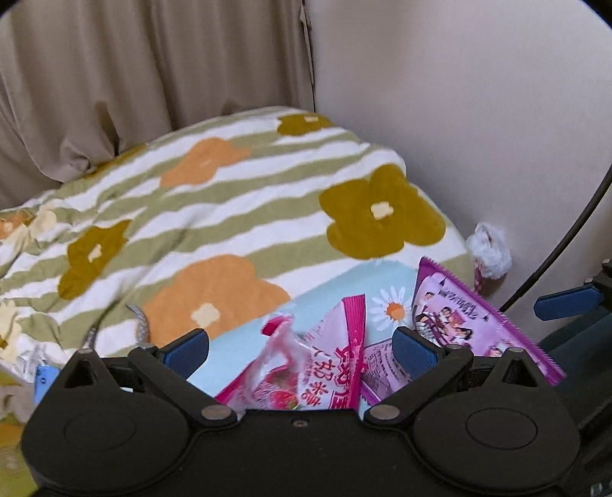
closer: the spot at (x=339, y=226) or the spot at (x=303, y=286):
spot at (x=303, y=286)
distance between the spot at (x=228, y=88) and the spot at (x=339, y=226) (centimetres):
87.0
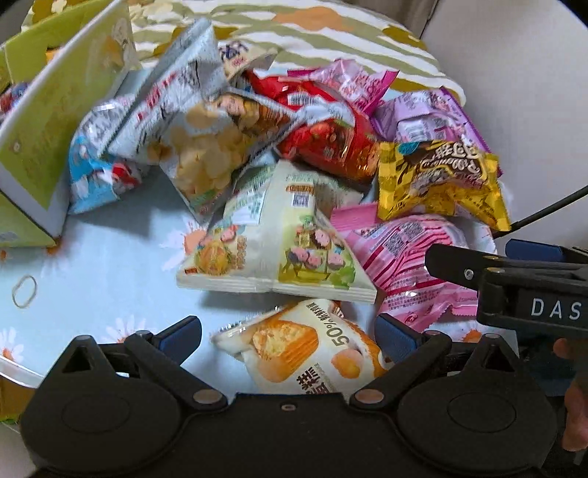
closer: the spot at (x=104, y=324) or the spot at (x=296, y=435):
spot at (x=296, y=435)
distance between the spot at (x=124, y=91) and the spot at (x=104, y=324) (centimetres):
27.6
